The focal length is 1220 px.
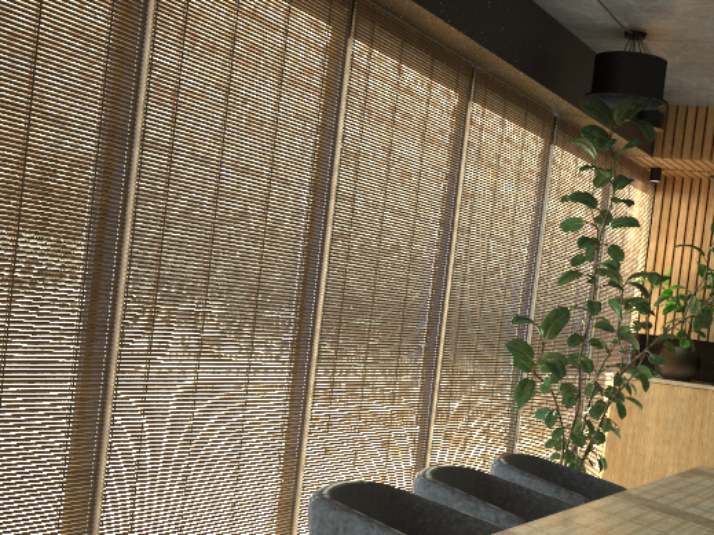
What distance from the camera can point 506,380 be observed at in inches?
319

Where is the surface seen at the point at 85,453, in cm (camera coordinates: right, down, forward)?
(-97, 67, 444)

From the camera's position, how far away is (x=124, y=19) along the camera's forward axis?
445 cm

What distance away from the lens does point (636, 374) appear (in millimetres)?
8763

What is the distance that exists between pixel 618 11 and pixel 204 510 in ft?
12.9

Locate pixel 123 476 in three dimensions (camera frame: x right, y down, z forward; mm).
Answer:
(-881, 791, 4636)

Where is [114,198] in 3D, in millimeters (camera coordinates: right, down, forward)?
(-861, -241, 4473)

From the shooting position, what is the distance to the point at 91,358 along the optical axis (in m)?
4.43

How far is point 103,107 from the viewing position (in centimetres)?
455

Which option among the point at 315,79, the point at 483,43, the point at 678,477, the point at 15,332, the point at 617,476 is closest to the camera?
the point at 15,332

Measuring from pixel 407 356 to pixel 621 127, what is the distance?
3.21m

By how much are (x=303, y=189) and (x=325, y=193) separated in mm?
267

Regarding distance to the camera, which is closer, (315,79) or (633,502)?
(633,502)

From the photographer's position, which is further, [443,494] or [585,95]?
[585,95]

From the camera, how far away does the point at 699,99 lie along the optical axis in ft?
31.0

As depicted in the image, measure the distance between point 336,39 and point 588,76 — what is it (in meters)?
2.99

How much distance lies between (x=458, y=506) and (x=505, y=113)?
3.30 metres

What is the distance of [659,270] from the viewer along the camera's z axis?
35.6 ft

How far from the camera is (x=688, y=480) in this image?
6.02 m

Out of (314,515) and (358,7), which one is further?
(358,7)

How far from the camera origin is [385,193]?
20.7 feet

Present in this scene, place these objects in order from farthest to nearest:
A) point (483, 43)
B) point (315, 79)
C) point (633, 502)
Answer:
point (483, 43) > point (315, 79) > point (633, 502)

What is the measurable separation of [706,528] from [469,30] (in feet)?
9.98
